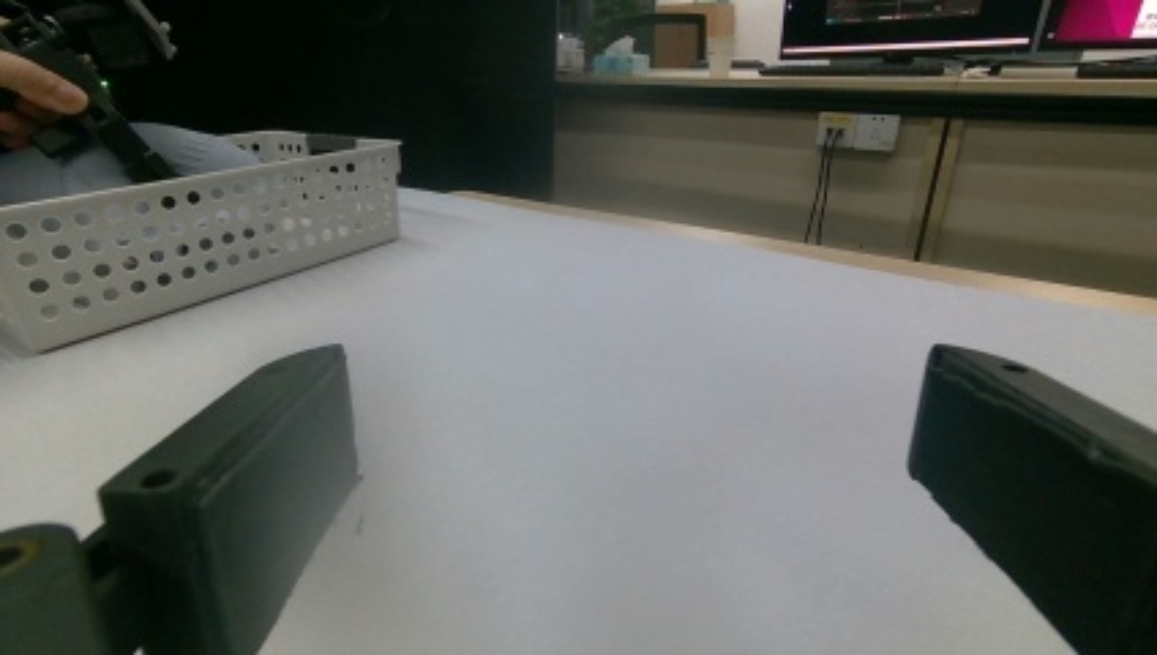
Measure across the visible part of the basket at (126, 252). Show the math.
Actual size ≈ 7.8 cm
Edges: (181, 178), (217, 292)
Size in the image = √((217 − 181)² + (292 − 178)²) = 120 px
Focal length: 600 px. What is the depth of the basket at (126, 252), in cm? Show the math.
Depth = focal length × actual size / size in the image = 600 × 7.8 / 120 = 39.0 cm
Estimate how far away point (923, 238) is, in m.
1.350
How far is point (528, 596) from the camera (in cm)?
18.1
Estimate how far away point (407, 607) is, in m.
0.179
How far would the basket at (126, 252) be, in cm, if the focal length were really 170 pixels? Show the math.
Depth = focal length × actual size / size in the image = 170 × 7.8 / 120 = 11.1 cm
